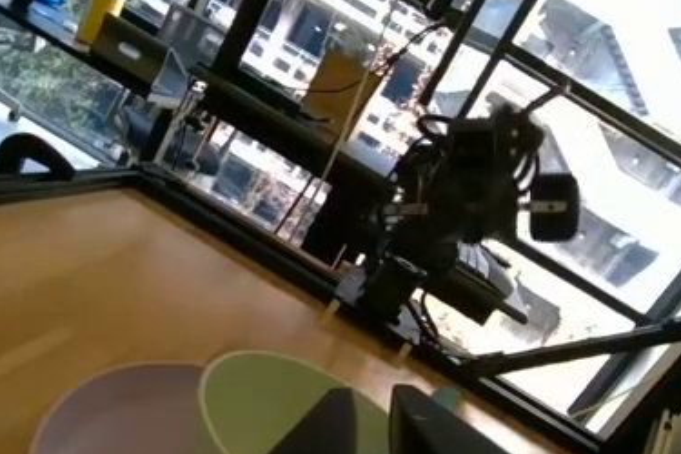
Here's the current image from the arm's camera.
### Would the gripper still be short of the green bowl @ (260, 389) after advancing 0.4 meters in the direction it points? (Y/N)
N.

### gripper has to go left to reach the green bowl @ (260, 389)? (Y/N)
Y.

